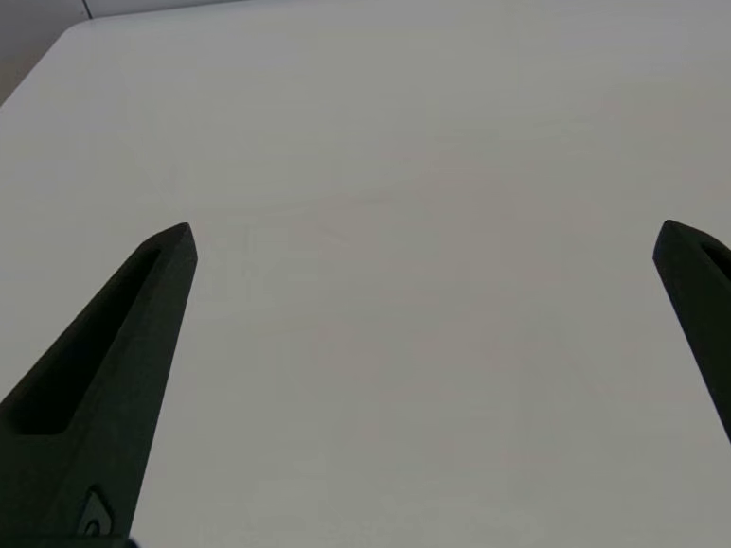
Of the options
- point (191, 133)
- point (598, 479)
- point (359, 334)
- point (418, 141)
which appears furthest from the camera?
point (191, 133)

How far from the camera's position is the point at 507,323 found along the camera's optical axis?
0.26 metres

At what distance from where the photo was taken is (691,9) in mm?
463

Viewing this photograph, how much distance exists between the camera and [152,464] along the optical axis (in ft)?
0.75

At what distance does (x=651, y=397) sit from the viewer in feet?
0.72

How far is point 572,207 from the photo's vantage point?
11.99 inches

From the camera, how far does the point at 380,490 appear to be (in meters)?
0.21

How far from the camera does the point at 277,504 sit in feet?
0.69

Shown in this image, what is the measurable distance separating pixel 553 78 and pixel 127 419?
39.0cm

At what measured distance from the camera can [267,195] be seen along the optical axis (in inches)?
13.58

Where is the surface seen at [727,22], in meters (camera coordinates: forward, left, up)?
(0.439, -0.270, 0.188)

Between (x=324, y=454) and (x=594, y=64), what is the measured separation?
33.3 centimetres

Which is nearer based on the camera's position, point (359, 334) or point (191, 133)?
point (359, 334)

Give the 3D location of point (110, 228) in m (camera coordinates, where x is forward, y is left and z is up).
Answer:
(0.340, 0.140, 0.025)

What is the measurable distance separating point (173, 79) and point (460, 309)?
1.079 feet

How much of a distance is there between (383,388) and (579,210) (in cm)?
14.2

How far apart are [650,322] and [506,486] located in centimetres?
9.6

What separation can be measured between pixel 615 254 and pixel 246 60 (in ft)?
1.10

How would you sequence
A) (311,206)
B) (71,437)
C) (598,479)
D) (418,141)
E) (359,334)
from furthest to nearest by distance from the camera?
(418,141), (311,206), (359,334), (598,479), (71,437)

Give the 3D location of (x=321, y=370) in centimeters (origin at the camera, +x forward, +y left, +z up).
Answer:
(25.0, 1.8, -3.9)

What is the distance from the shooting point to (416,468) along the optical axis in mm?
212

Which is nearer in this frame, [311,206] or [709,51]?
[311,206]
